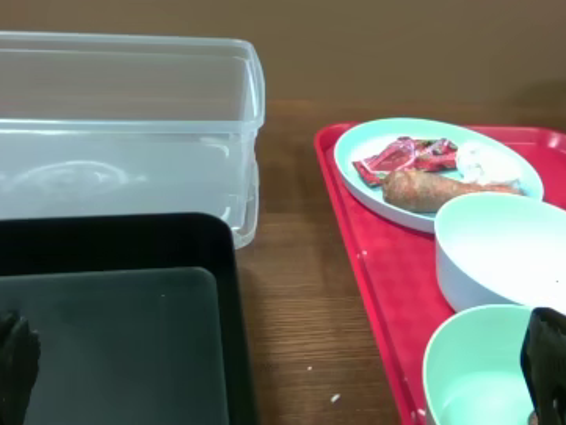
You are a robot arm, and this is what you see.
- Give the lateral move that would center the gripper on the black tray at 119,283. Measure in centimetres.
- 10.5 centimetres to the left, more or less.
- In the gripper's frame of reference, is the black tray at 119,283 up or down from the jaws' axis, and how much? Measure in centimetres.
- The gripper's vertical error to the black tray at 119,283, expressed in its own frame, is 15.3 centimetres down.
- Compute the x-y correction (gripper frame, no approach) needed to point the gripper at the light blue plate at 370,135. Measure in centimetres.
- In the tool frame, pointing the fingers straight at the light blue plate at 370,135 calls for a shift of 9.3 centimetres to the right and 14.0 centimetres down.
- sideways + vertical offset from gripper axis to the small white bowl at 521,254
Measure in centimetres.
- It's 17.2 centimetres to the right and 15.1 centimetres down in the gripper's frame.
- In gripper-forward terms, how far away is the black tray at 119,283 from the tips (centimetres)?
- 19.4 centimetres along the approach axis.
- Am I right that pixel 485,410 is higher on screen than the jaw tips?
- No.
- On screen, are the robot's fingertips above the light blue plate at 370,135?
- No.
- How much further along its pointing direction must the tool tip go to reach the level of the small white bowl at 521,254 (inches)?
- That'd be 8.7 inches.
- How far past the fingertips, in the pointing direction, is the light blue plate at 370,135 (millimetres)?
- Something like 404 millimetres.
